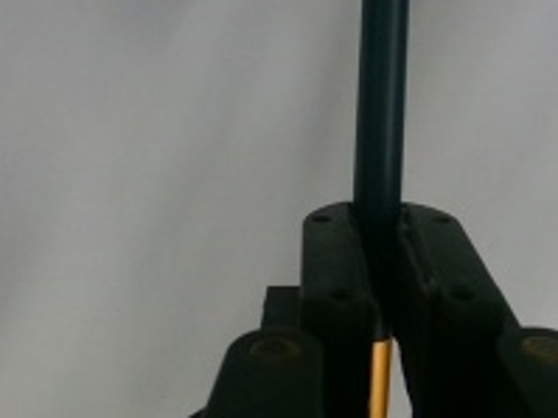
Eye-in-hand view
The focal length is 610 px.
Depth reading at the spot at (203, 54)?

The spot at (203, 54) is at a depth of 146 millimetres.

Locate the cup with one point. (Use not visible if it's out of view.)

not visible

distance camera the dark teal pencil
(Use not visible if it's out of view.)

From where the picture was taken, the dark teal pencil is about 81 millimetres away.

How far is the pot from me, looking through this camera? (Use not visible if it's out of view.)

not visible

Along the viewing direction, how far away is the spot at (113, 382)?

The spot at (113, 382) lies at roughly 169 millimetres from the camera.

